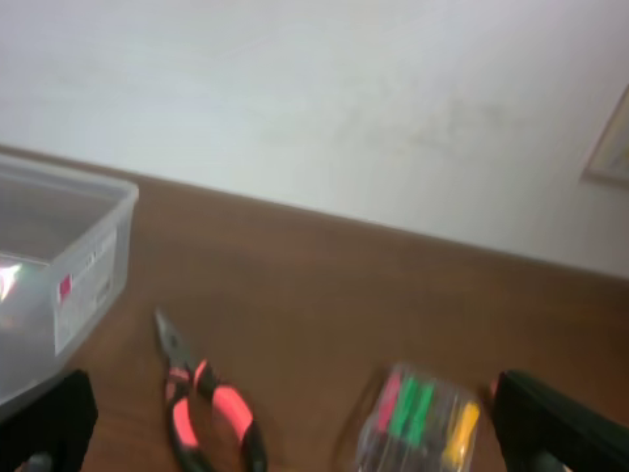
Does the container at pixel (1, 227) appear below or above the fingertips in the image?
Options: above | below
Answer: above
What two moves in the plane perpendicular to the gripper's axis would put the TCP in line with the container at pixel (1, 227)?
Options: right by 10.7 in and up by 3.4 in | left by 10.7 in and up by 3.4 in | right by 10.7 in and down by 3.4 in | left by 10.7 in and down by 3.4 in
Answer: left by 10.7 in and down by 3.4 in
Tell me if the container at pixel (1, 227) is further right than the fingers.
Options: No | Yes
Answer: No
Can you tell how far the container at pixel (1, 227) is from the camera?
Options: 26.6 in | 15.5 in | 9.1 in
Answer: 15.5 in
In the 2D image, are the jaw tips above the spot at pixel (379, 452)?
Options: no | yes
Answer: yes
